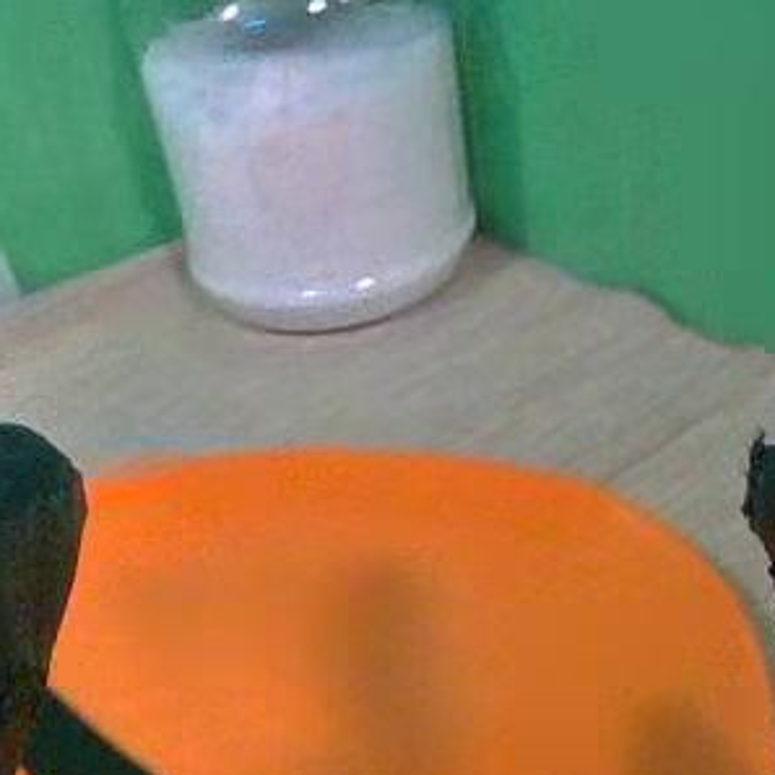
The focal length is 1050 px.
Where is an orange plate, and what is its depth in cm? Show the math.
Pixel: (448, 706)
Edge pixels: (107, 735), (773, 735)
Size in pixels = 773 - 107 = 666 px
Real size: about 14.1 cm
Depth = focal length * real size / size in pixels = 1050 * 14.1 / 666 = 22.2 cm
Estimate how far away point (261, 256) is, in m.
0.364
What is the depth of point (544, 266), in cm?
38.6
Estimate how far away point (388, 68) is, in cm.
33.6
